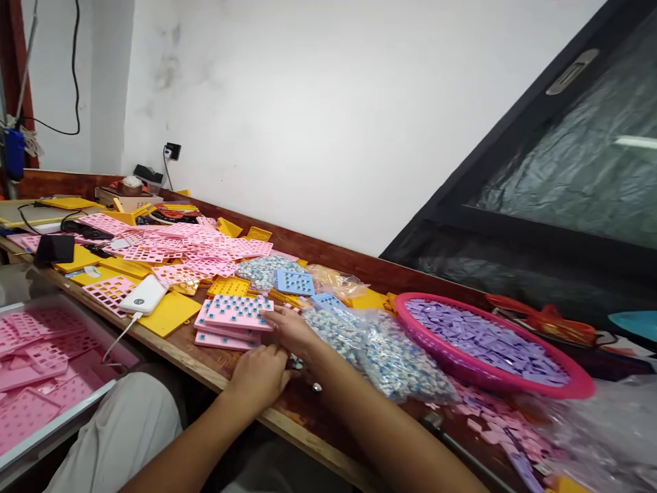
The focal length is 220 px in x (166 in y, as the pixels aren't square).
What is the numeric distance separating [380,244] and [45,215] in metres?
1.231

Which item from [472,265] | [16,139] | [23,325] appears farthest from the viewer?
[472,265]

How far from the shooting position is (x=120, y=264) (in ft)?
1.401

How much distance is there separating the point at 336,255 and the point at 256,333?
0.600 meters

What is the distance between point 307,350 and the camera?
0.371 metres

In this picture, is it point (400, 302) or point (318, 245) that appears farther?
point (318, 245)

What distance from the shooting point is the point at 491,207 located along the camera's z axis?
3.580 ft

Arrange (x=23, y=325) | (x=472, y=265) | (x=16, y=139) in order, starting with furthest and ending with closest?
(x=472, y=265), (x=16, y=139), (x=23, y=325)

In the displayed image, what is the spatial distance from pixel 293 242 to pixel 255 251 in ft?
0.643

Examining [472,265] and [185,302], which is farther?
[472,265]

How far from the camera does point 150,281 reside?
418mm

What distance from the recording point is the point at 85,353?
368mm

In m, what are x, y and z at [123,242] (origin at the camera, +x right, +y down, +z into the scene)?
(-0.607, -0.019, 0.496)

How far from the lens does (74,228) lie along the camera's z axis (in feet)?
1.419

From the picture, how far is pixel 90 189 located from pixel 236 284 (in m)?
0.935

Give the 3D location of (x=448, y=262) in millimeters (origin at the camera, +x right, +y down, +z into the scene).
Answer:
(448, 86, 1170)

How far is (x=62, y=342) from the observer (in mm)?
359

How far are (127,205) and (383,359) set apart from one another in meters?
1.129

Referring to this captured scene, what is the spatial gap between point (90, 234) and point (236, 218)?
0.574 metres

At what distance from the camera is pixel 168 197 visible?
89.8 centimetres

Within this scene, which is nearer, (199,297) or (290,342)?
(290,342)

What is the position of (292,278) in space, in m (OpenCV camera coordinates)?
(-0.108, 0.138, 0.718)

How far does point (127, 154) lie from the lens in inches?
31.03
